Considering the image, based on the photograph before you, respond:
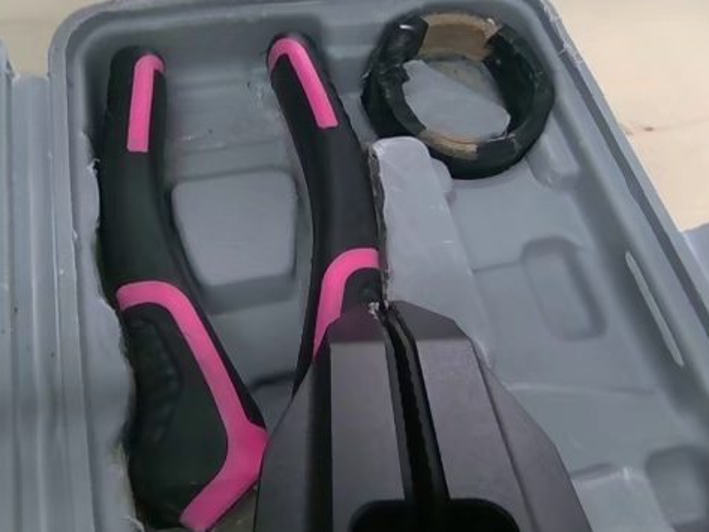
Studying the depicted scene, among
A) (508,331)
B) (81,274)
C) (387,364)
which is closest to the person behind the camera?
(387,364)

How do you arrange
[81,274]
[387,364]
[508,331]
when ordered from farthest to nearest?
1. [508,331]
2. [81,274]
3. [387,364]

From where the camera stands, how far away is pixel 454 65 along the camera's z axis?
0.490 ft

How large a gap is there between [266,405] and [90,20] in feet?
0.283

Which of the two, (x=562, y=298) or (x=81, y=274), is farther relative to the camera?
(x=562, y=298)

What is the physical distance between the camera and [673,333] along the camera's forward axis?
0.115 m

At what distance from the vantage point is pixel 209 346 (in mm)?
97

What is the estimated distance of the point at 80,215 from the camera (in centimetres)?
10.2

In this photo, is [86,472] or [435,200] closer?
[86,472]

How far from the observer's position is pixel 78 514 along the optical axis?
0.082 m

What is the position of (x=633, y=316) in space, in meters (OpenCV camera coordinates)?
(0.056, 0.010, 0.121)

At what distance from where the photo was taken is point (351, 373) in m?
0.072

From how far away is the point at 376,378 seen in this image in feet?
0.232

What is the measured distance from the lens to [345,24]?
0.453 ft

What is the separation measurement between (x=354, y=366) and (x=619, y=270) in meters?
0.076

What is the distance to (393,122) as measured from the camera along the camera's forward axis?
0.128 m

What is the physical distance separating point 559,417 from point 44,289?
9.5cm

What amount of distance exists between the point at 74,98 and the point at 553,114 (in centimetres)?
10.5

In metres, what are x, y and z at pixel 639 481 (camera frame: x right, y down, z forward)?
(0.050, 0.038, 0.104)

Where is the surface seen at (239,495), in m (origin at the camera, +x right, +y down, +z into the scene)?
(-0.018, 0.036, 0.090)

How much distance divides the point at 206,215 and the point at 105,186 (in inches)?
0.80

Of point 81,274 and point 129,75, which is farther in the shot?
point 129,75

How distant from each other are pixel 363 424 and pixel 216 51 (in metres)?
0.099
